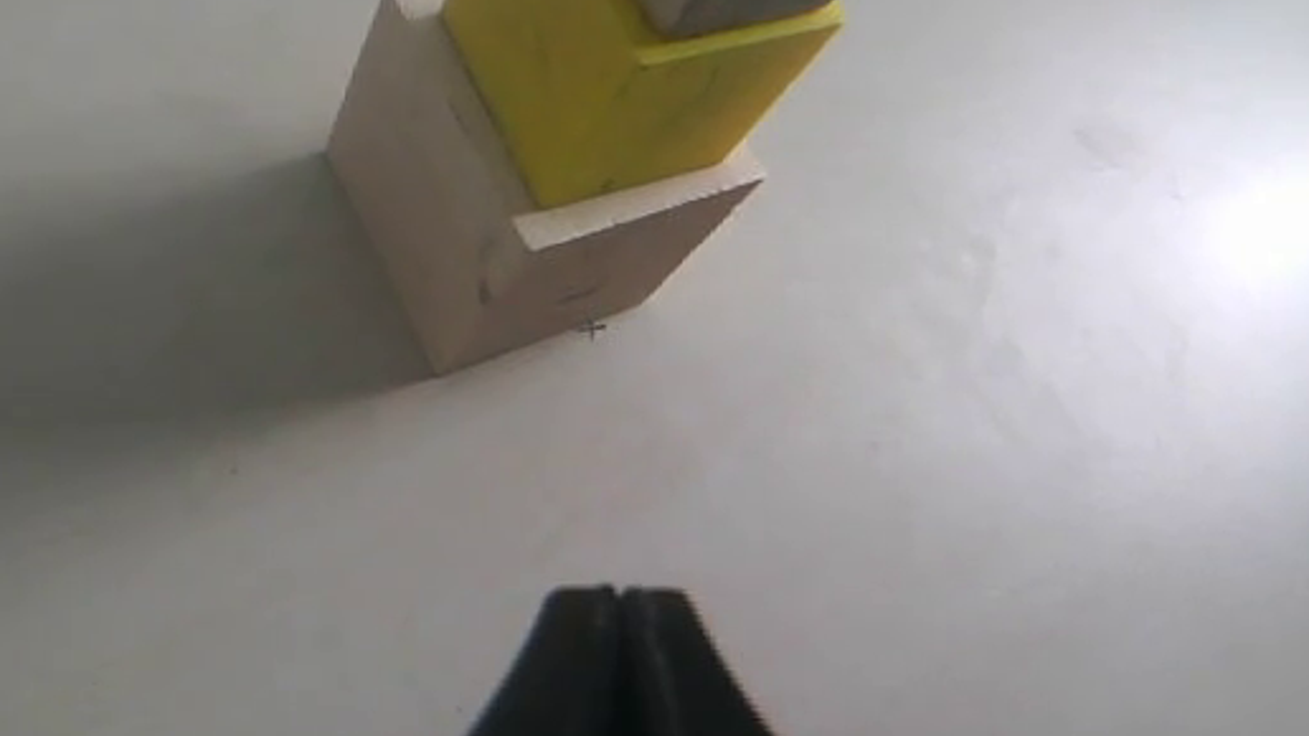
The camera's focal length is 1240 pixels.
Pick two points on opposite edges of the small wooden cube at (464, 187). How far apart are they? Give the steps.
Actual size ≈ 10.5 cm
Opposite edges: (341, 117), (649, 293)
Size in pixels = √((649 − 341)² + (293 − 117)²) = 355 px
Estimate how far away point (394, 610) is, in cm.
33.2
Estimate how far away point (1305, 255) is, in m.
0.56
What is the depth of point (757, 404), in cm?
40.6
